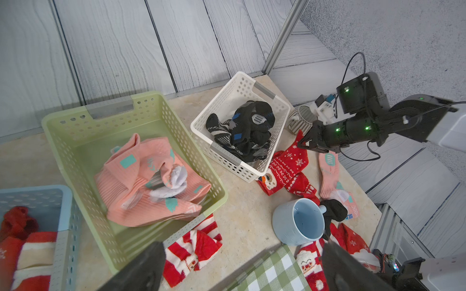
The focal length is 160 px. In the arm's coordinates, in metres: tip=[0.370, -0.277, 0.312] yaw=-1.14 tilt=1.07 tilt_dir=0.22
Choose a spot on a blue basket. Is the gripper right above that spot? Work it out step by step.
Blue basket: pixel (49, 201)
Going straight down, the gripper lands at: (188, 258)
Gap right in the picture ≈ -0.234 m
Gap up in the picture ≈ 0.072 m
Picture right, in the arm's axes = (cos(yaw), sin(yaw)) = (cos(-1.14), sin(-1.14)) = (0.418, -0.909)
Picture up, in the arm's axes = (-sin(yaw), cos(yaw)) = (0.909, 0.418)
Move = gap right × picture right + gap up × picture up = -0.234 × (0.418, -0.909) + 0.072 × (0.909, 0.418) = (-0.032, 0.243) m
Target = tip + move = (0.370, -0.277) + (-0.032, 0.243) = (0.338, -0.034) m
Distance to move = √((-0.032)² + 0.243²) = 0.245 m
Lined up (within 0.02 m)? 0.245 ≥ 0.02, so no
